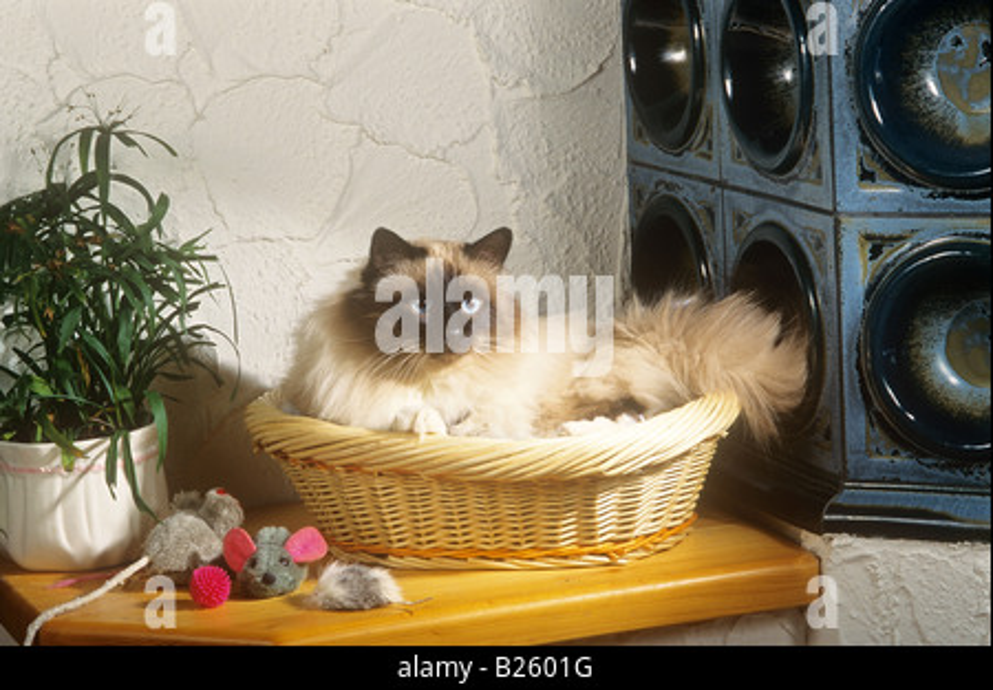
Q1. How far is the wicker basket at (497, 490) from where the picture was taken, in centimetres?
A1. Around 173.8 centimetres.

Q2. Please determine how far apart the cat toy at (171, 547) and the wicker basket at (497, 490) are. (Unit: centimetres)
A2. Straight line: 33.1 centimetres.

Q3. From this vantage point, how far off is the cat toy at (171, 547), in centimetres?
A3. The depth is 176.5 centimetres.

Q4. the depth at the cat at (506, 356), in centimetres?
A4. That's 183.1 centimetres.

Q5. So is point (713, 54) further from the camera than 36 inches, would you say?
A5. yes

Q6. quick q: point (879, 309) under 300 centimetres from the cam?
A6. yes

